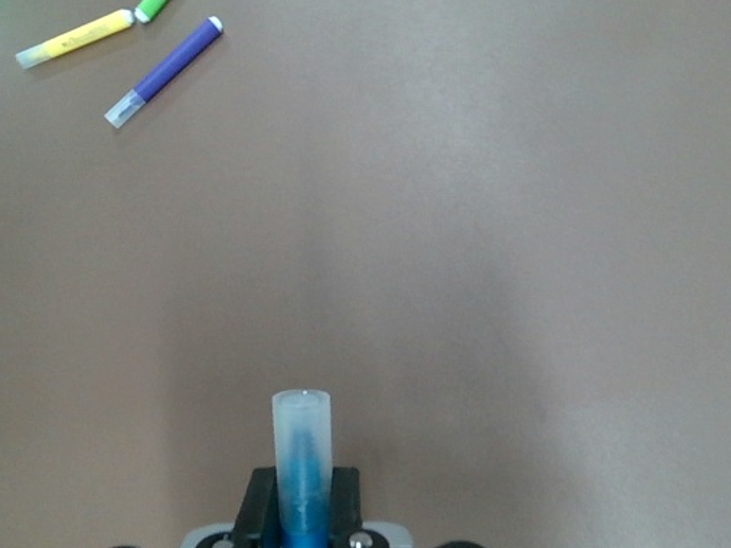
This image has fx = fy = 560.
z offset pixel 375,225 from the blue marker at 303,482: 25 cm
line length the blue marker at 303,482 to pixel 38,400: 36 cm
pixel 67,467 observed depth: 38 cm
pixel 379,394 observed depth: 34 cm
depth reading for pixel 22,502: 38 cm
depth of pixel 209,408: 37 cm
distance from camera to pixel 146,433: 37 cm
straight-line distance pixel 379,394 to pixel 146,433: 17 cm
